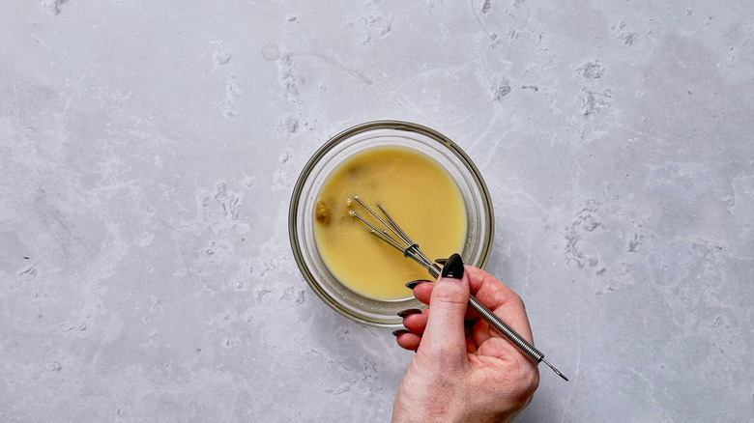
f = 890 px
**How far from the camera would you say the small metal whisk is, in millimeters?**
498

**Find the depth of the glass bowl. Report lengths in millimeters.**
542

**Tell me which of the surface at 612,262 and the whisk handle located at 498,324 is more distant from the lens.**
surface at 612,262

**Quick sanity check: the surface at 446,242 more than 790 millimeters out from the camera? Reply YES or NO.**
NO

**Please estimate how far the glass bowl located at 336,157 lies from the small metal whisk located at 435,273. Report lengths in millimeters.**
99

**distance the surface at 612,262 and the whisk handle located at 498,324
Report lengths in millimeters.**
126

